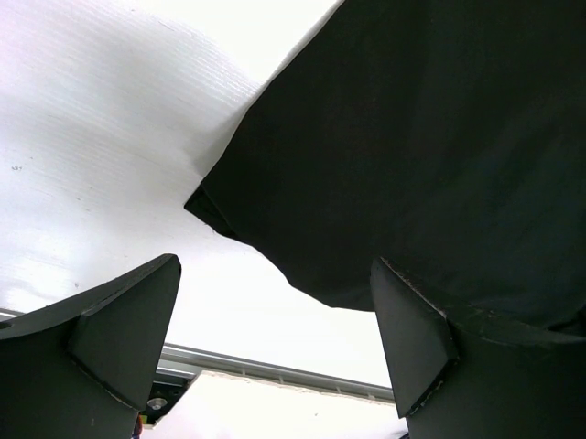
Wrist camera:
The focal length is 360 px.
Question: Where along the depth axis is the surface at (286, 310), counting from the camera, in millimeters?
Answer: The surface at (286, 310) sits about 349 millimeters away.

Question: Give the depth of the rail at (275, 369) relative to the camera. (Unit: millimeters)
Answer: Close to 412 millimeters.

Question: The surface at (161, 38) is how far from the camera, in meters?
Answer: Close to 0.191 meters.

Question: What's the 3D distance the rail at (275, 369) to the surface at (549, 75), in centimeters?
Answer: Somewhere around 37.1 centimeters.

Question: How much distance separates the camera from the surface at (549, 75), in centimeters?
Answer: Depth: 24.1 centimeters.

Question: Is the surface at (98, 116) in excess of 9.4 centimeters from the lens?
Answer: yes

